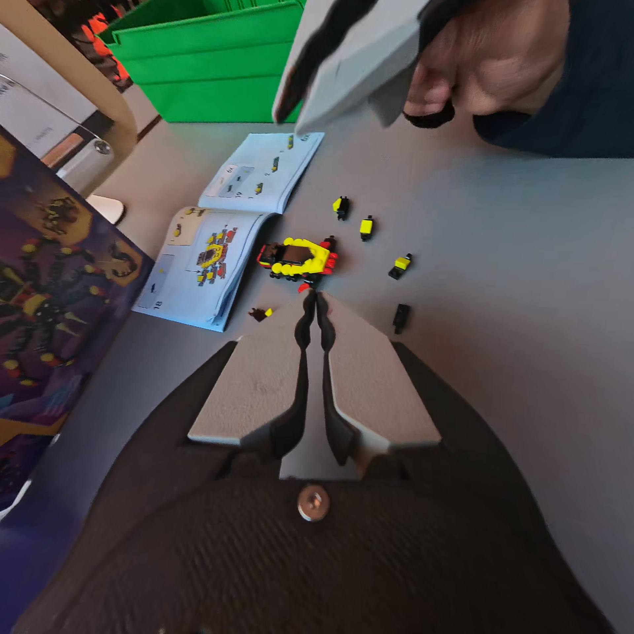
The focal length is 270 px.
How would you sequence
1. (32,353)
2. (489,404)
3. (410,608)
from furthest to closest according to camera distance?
(32,353), (489,404), (410,608)

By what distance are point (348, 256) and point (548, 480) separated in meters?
0.178

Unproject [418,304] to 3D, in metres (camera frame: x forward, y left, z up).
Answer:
(0.185, -0.071, 0.008)

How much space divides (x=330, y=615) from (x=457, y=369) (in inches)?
5.83

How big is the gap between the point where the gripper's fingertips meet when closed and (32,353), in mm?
190

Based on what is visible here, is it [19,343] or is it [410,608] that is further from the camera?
[19,343]

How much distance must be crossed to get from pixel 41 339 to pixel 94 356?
3.8 centimetres

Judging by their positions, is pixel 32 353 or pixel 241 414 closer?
pixel 241 414

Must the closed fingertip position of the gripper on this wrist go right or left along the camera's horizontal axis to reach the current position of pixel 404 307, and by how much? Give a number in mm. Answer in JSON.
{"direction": "right", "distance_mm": 60}

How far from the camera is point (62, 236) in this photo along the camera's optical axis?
182mm

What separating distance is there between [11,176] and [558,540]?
13.42 inches

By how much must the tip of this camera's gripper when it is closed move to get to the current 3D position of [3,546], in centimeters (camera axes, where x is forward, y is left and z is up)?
(1.2, 19.3, -15.6)

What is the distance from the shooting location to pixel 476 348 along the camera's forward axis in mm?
164

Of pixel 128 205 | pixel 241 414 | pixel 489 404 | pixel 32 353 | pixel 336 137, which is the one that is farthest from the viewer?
pixel 128 205

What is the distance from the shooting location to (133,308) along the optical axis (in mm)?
237

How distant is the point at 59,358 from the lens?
18.8cm

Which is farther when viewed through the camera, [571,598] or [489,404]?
[489,404]

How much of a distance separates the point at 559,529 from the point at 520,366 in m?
0.076

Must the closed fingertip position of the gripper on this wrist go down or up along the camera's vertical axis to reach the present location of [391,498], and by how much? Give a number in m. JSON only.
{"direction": "down", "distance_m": 0.049}

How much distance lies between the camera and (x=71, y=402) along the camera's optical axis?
0.652ft

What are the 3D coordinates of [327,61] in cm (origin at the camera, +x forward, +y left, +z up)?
(12.0, -0.5, 11.6)

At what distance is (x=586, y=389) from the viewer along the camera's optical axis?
0.467 feet

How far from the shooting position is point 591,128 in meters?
0.195

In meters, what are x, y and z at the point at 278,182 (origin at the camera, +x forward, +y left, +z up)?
(0.272, 0.039, 0.138)

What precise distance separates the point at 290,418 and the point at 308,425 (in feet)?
0.330

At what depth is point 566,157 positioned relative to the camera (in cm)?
21.9

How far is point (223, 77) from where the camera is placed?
0.310m
